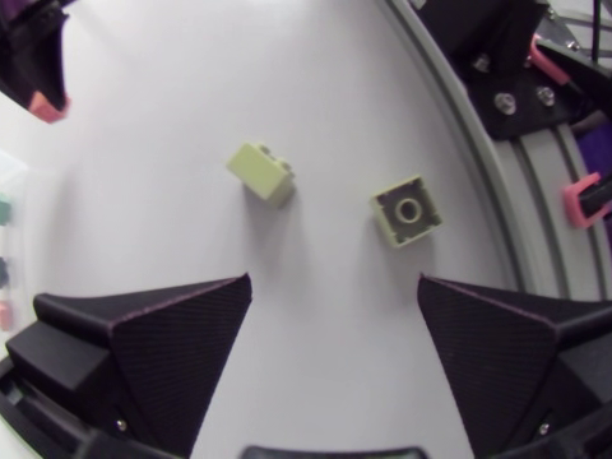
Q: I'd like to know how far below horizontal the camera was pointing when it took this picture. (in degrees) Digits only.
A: 82
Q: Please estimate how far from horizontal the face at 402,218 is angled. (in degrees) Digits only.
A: 6
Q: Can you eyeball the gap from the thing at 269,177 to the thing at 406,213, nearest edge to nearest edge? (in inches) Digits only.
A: 2
